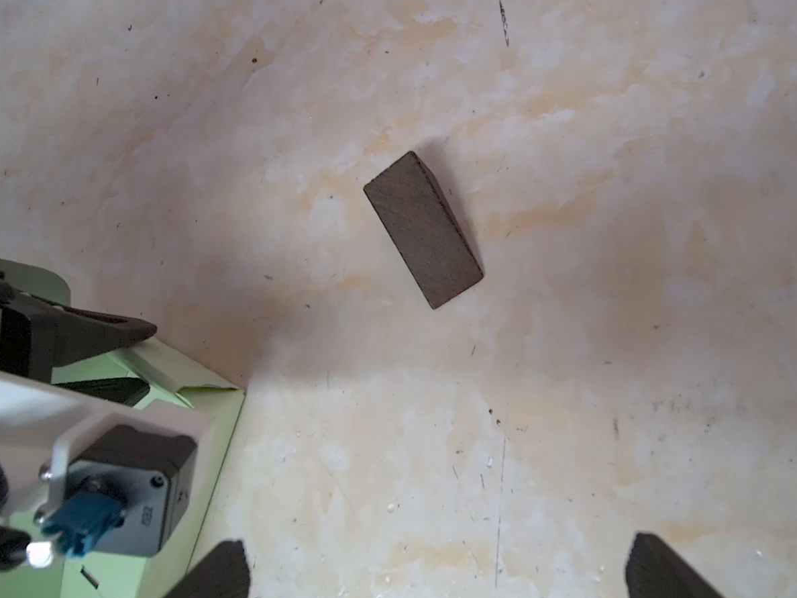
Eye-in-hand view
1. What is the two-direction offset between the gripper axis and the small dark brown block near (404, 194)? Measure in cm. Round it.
left: 1, up: 4
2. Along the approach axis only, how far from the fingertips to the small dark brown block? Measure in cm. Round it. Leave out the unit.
15
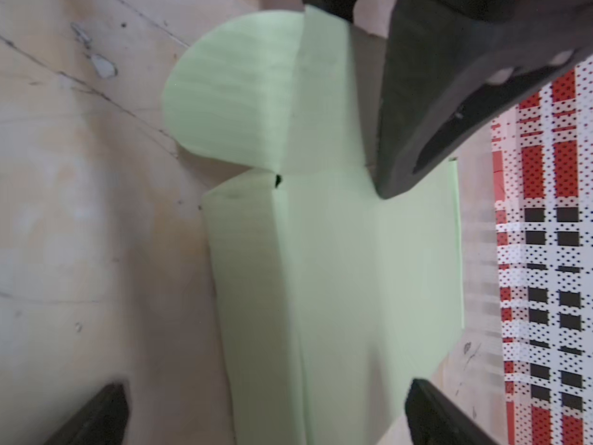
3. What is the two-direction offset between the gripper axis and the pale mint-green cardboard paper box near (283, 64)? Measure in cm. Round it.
right: 1, up: 8
